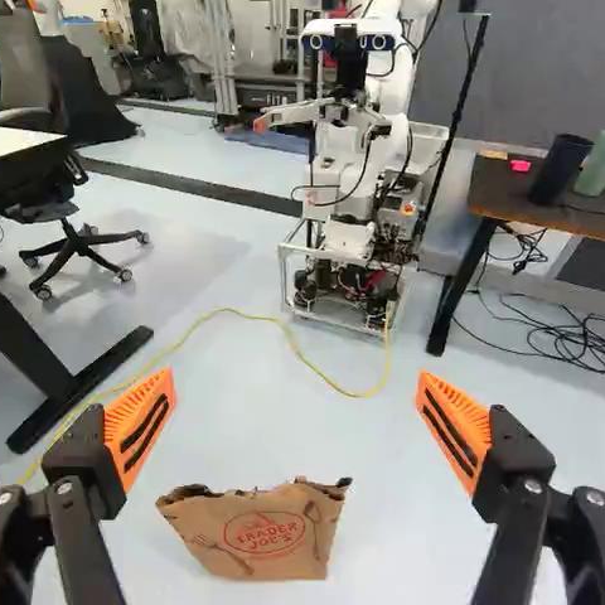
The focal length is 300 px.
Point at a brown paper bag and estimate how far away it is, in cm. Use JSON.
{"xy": [272, 535], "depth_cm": 66.4}
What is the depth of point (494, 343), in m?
1.300
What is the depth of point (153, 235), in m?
1.980
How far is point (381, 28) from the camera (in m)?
0.538
